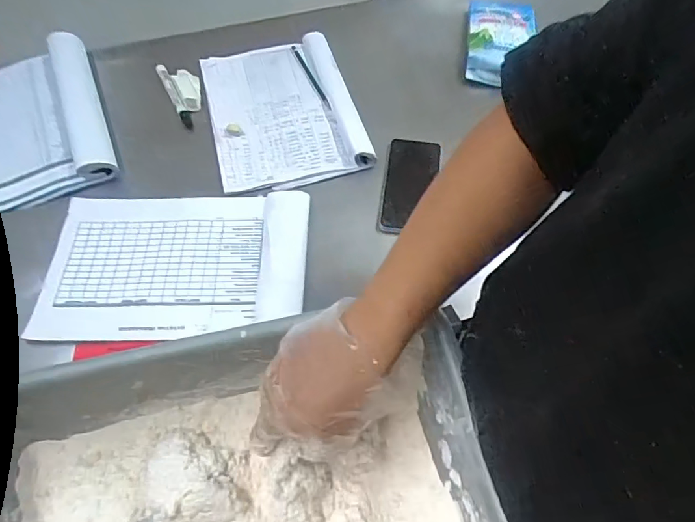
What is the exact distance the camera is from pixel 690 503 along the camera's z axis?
0.265 m

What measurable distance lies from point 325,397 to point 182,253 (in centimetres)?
35.6

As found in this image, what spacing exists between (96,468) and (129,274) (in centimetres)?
23.5

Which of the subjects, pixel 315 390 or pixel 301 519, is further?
pixel 301 519

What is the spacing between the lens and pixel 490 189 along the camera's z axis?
0.364 m

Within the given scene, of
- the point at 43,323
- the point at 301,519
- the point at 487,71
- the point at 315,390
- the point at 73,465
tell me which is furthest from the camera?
the point at 487,71

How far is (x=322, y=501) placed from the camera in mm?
460

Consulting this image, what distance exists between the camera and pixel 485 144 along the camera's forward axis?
359 millimetres

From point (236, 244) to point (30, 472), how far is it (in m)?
0.333

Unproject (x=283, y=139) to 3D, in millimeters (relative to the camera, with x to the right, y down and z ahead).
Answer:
(-99, -186, 745)

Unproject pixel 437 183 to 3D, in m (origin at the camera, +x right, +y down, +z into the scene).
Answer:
(0.070, -0.060, 0.377)

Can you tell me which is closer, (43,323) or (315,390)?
(315,390)

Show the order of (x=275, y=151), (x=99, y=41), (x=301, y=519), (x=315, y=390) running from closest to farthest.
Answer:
(x=315, y=390)
(x=301, y=519)
(x=275, y=151)
(x=99, y=41)

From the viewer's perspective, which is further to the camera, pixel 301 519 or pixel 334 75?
pixel 334 75

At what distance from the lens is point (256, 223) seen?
2.174 feet

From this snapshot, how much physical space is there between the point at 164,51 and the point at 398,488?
0.905m

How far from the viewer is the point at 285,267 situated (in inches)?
24.41

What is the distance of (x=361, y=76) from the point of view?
3.006 ft

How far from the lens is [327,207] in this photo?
66.8cm

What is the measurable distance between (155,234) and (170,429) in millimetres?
270

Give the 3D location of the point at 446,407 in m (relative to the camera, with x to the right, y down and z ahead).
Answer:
(0.086, 0.127, 0.421)

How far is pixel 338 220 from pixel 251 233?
118mm

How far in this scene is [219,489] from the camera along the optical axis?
1.505 ft
